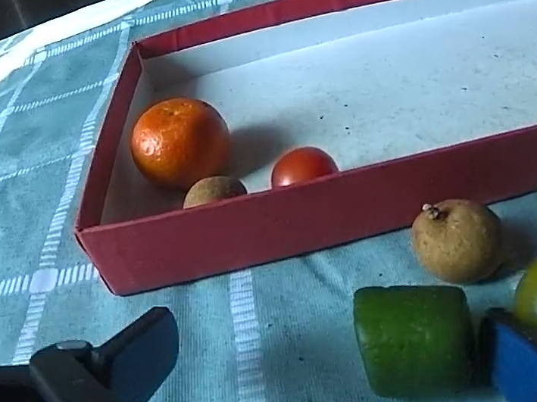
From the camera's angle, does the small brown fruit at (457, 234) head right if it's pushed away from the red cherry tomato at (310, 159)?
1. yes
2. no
1. yes
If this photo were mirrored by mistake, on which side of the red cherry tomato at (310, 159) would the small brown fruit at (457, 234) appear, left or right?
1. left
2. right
1. left
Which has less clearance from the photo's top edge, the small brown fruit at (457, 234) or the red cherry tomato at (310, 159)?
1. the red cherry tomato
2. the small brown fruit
1. the red cherry tomato
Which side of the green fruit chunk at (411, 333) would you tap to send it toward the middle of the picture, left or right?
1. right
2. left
1. right
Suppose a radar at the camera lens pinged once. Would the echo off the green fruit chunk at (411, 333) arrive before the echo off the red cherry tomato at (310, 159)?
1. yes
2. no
1. yes
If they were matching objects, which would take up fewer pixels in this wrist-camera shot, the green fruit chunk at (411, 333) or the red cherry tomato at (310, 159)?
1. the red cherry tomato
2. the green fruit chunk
1. the red cherry tomato
